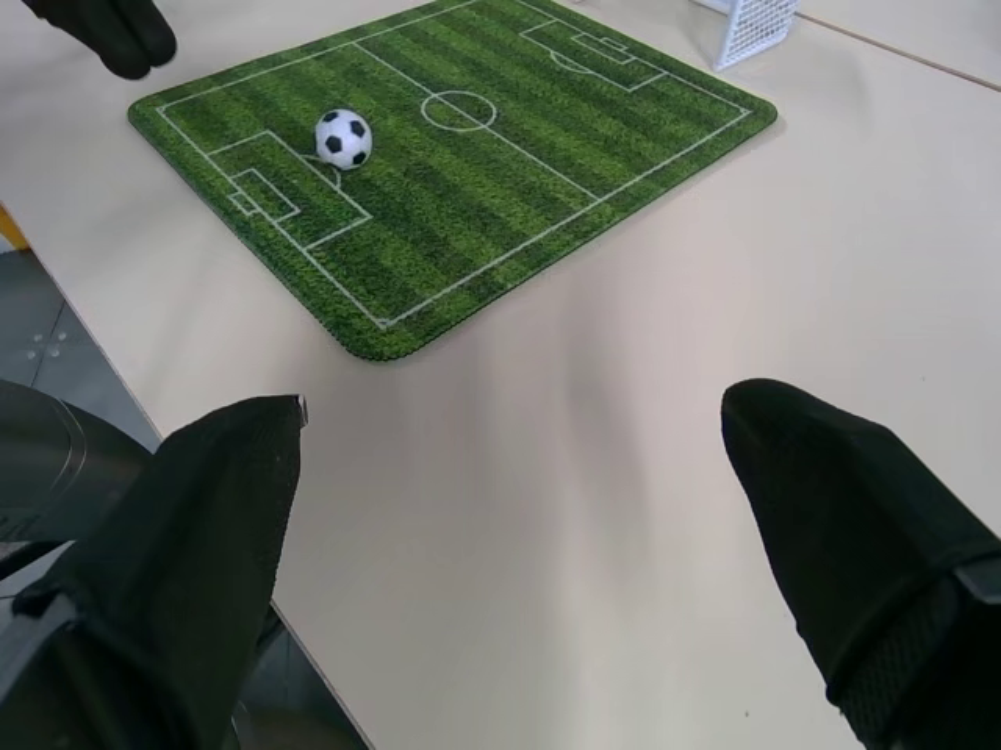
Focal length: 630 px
Q: Width across the soccer ball at (341, 139), please. In centimetres, please. Roughly is fine. Say it as you would aloud.
A: Two centimetres.
Q: Please determine how far apart the goal at (751, 28) and the soccer ball at (341, 139) are. In centimetres, please. Roughly is fine. Say it as you would aloud.
A: Twenty-three centimetres.
